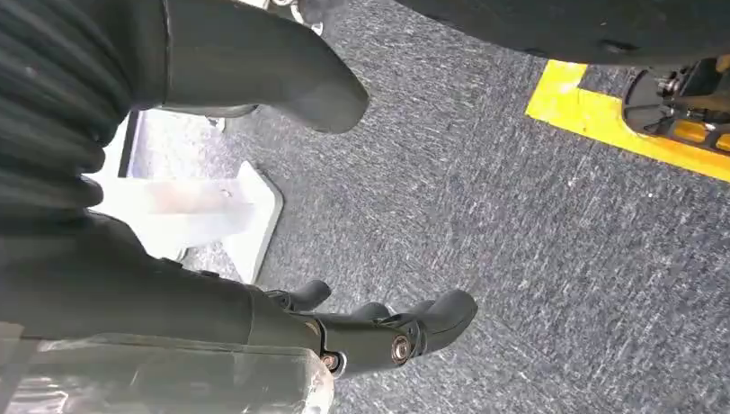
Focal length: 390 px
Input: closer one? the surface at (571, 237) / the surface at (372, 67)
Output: the surface at (571, 237)
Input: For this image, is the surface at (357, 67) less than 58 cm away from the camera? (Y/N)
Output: N
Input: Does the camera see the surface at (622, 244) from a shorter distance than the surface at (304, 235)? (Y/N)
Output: Y
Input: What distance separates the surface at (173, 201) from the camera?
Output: 119.9 cm
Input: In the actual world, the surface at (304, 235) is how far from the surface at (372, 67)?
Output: 50.7 cm
